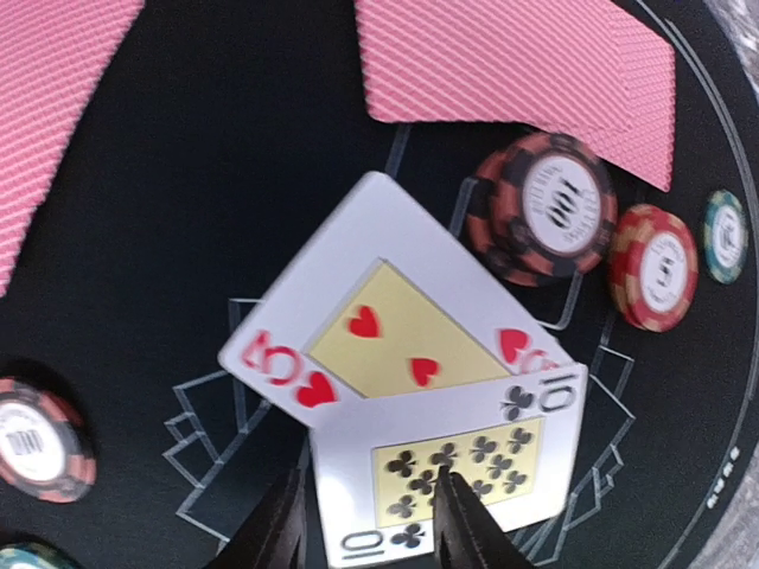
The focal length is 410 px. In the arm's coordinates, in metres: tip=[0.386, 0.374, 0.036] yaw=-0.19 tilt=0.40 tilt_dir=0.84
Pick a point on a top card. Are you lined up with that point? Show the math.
Top card: pixel (383, 308)
Spot straight below the gripper: (358, 462)
Offset right in the image ~ 0.007 m
Offset up in the image ~ 0.044 m
Image right, in the arm's axes = (cos(yaw), sin(yaw)) = (cos(-0.19), sin(-0.19)) = (0.982, -0.189)
Image up, in the arm's axes = (-sin(yaw), cos(yaw)) = (0.189, 0.982)
Move = offset right * image right + offset up * image up = 0.007 * (0.982, -0.189) + 0.044 * (0.189, 0.982) = (0.015, 0.042) m
New position = tip + move = (0.386, 0.374) + (0.015, 0.042) = (0.401, 0.416) m
Length of the move = sqrt(0.015**2 + 0.042**2) = 0.045 m
Lined up (within 0.02 m)? 0.045 >= 0.02, so no
